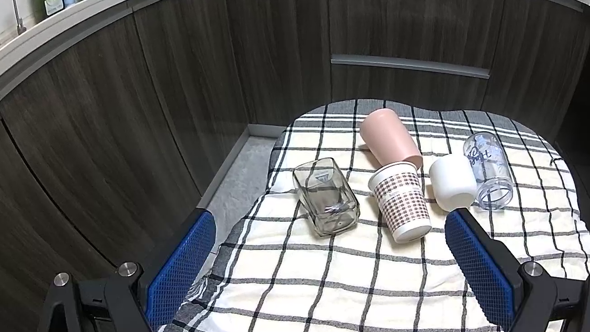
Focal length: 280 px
Q1. gripper aperture needed for the patterned paper cup near <395, 187>?
A1. 5.9 centimetres

Q2. Pick the farther one: the patterned paper cup near <395, 187> or the pink cup near <384, 133>.
A2. the pink cup

Q3. Work out which of the white cup near <450, 174> and the checked cloth is closer to the camera.
A3. the checked cloth

Q4. Calculate the distance from the patterned paper cup near <395, 187> to the checked cloth near <352, 322>.
A4. 18.0 centimetres

Q5. Can you estimate how far the white cup near <450, 174> is from the pink cup near <384, 133>?
A5. 12.6 centimetres

